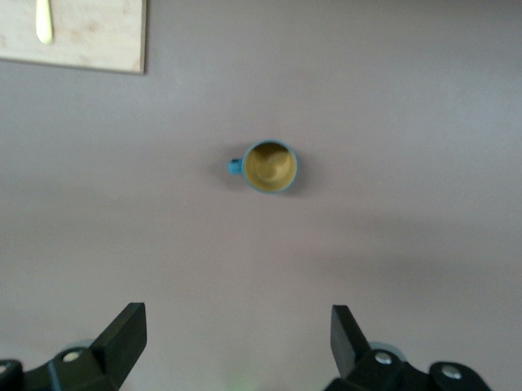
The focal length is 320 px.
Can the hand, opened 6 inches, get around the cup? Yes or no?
yes
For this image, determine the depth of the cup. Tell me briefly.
Approximately 22.4 inches.
